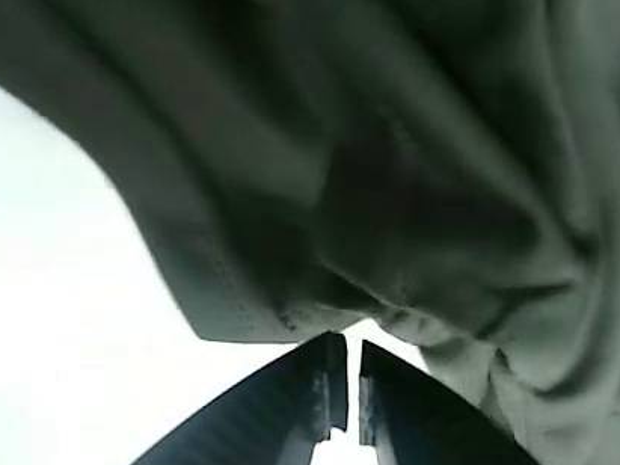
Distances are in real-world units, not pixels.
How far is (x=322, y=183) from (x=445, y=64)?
3.1 cm

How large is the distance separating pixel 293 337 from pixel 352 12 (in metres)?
0.063

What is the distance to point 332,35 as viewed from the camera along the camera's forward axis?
116 mm

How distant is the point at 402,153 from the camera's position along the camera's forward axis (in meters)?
0.123

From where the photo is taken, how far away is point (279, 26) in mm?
118

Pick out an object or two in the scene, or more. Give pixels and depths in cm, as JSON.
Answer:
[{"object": "dark green shirt", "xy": [492, 127], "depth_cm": 11.9}]

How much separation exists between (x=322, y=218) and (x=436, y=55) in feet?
0.120

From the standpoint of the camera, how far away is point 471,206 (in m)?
0.122

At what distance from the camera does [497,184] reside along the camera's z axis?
0.120 metres

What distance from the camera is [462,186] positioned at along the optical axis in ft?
0.400

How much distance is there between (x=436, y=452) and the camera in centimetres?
9.8

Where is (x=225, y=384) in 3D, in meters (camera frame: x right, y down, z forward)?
(-0.021, 0.038, 0.172)

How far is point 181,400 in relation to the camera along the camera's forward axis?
177 millimetres

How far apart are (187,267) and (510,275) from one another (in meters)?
0.062

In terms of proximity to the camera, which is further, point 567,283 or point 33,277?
point 33,277

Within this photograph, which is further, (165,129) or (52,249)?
(52,249)

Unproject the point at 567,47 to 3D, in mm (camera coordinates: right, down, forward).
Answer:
(43, -31, 111)
